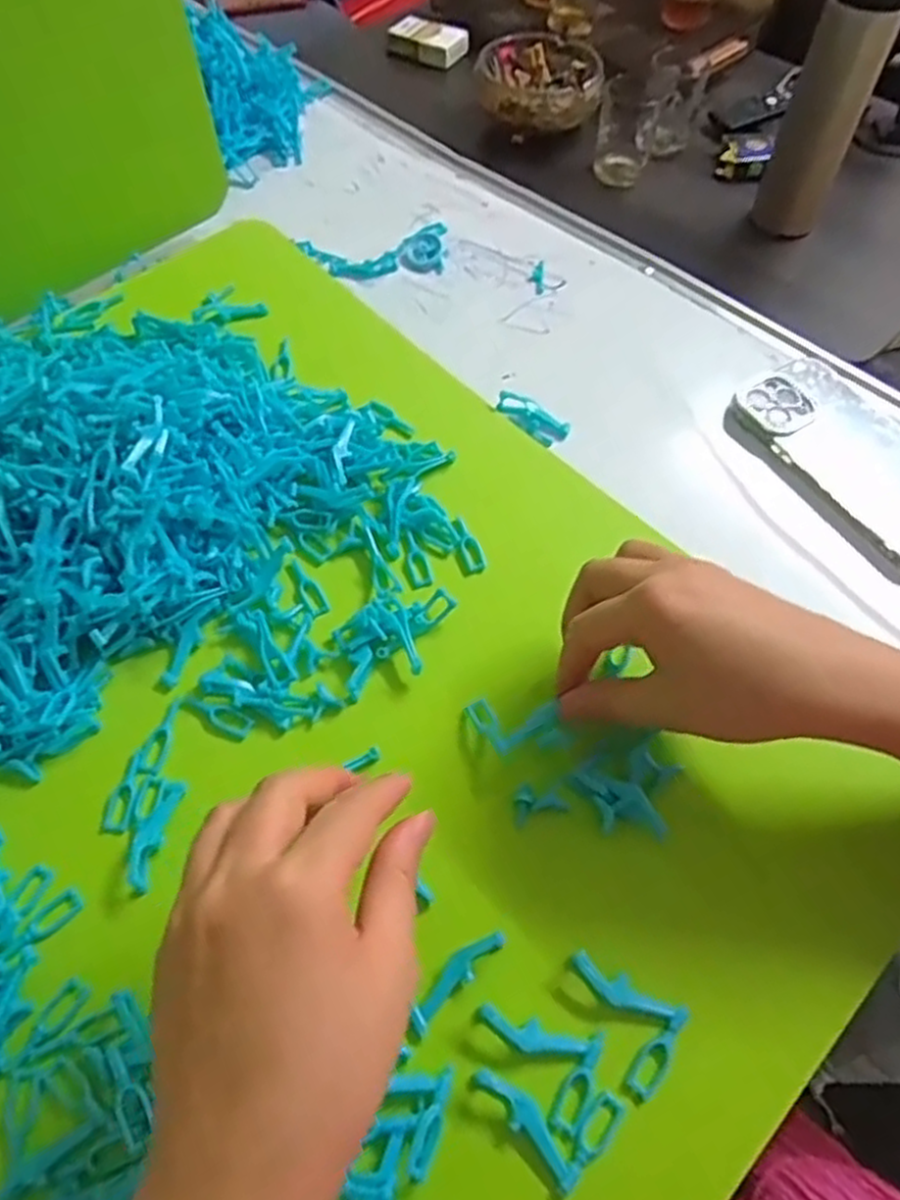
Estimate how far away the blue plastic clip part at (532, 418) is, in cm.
49.4
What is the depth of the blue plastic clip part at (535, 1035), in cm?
31.2
